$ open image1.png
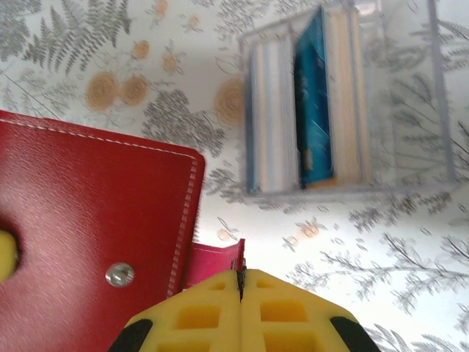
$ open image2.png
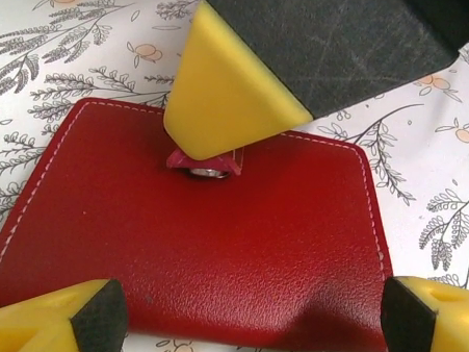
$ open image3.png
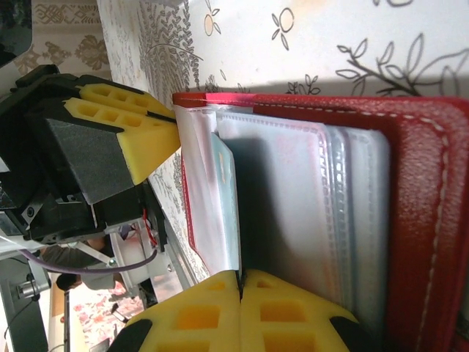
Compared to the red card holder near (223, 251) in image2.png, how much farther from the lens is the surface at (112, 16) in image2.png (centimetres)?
About 8.7 cm.
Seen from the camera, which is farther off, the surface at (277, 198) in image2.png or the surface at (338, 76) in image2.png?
The surface at (277, 198) in image2.png.
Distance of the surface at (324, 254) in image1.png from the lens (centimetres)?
About 19.0 cm.
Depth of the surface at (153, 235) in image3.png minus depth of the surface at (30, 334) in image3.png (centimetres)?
About -41.0 cm.
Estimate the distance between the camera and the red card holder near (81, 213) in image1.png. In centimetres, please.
About 9.9 cm.
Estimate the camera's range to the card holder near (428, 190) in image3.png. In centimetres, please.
About 4.6 cm.
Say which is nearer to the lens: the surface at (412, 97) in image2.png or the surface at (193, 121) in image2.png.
The surface at (193, 121) in image2.png.
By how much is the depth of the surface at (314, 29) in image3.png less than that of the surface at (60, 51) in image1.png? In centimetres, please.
24.4 cm.
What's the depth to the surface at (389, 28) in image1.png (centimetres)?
About 19.1 cm.
